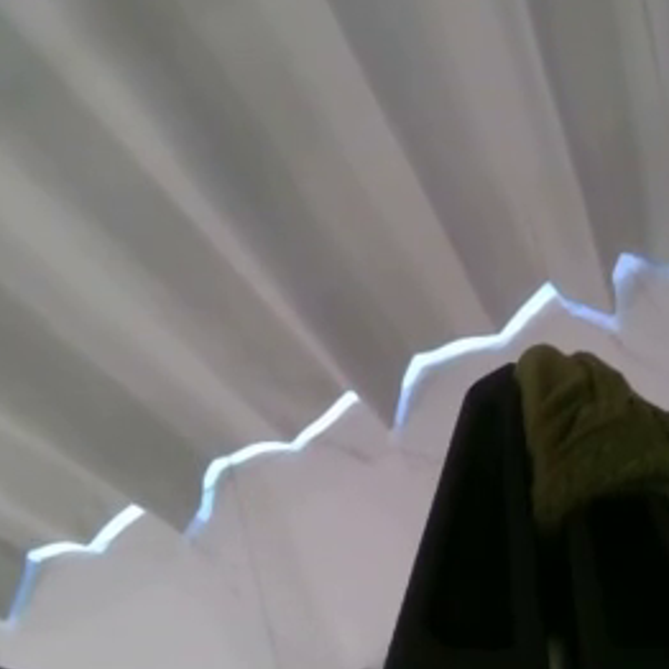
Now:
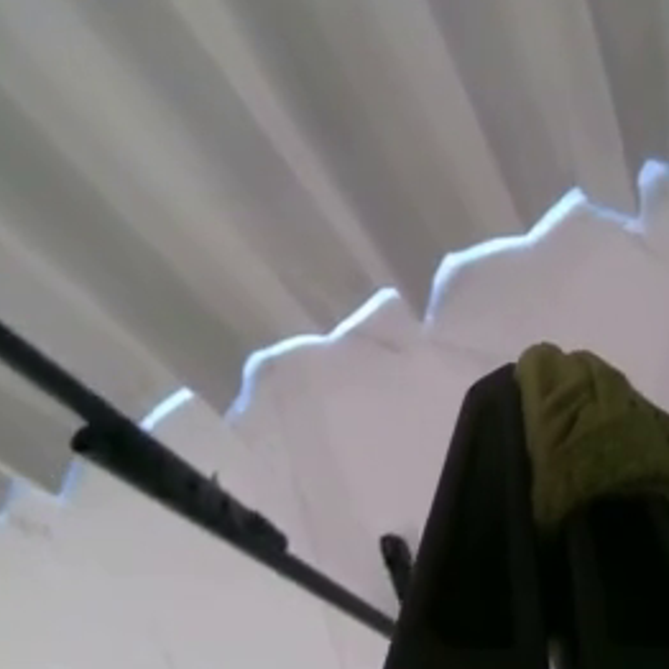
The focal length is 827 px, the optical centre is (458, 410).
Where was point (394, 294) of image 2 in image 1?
[359, 400]
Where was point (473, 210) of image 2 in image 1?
[440, 310]
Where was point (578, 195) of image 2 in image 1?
[550, 291]
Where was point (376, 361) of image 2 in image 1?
[343, 471]
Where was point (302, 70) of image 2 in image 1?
[255, 192]
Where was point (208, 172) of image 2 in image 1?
[156, 296]
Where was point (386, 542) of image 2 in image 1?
out of view
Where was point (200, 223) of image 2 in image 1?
[150, 344]
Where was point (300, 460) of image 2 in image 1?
[265, 583]
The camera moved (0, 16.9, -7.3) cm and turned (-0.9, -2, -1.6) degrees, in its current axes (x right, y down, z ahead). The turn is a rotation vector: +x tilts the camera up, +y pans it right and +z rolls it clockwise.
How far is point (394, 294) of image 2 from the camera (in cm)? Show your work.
Match in image 1: (359, 400)
Lens distortion: small
Without the rotation = (359, 400) rotated by (0.9, 2, 1.6) degrees = (389, 385)
Parallax in y = 385 - 294 = 91 px
Pixels from centre = 385 - 410 = -25 px
Depth = (focal length · move down - pixels from centre · move ahead) / parallax = (827 · 16.9 - (-25) · (-7.3)) / 91 = (13976.3 - 182.5) / 91 = 13793.8 / 91 = 151.6 cm
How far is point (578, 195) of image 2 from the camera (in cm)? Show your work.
Match in image 1: (550, 291)
Lens distortion: small
Without the rotation = (550, 291) rotated by (0.9, 2, 1.6) degrees = (583, 280)
Parallax in y = 280 - 195 = 85 px
Pixels from centre = 280 - 410 = -130 px
Depth = (focal length · move down - pixels from centre · move ahead) / parallax = (827 · 16.9 - (-130) · (-7.3)) / 85 = (13976.3 - 949) / 85 = 13027.3 / 85 = 153.3 cm
